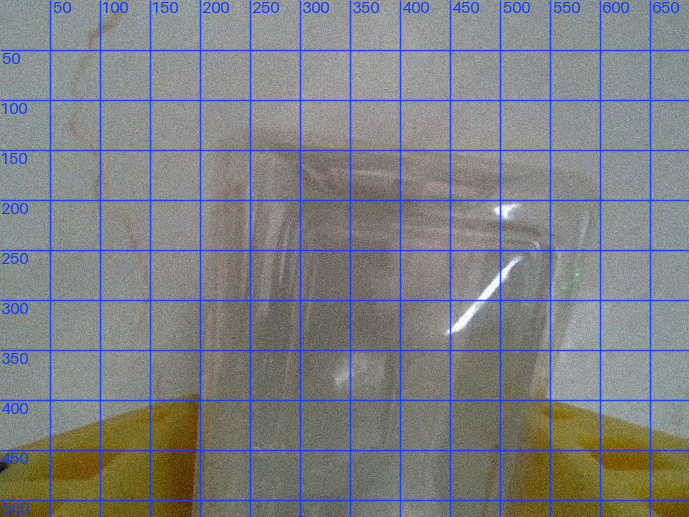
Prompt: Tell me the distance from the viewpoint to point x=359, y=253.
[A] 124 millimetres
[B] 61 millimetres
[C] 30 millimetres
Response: [A]

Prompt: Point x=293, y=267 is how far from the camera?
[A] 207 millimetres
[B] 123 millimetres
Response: [B]

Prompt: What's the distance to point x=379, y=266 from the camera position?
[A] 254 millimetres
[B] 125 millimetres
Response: [B]

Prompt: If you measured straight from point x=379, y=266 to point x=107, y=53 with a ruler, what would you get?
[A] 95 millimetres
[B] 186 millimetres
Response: [A]

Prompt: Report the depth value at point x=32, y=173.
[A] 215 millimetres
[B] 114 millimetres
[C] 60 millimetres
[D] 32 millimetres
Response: [B]

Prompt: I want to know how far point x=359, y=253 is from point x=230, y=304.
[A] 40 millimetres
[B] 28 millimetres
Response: [A]

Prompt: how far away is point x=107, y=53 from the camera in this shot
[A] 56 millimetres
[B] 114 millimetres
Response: [B]

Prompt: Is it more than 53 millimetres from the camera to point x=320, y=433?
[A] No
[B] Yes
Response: [B]

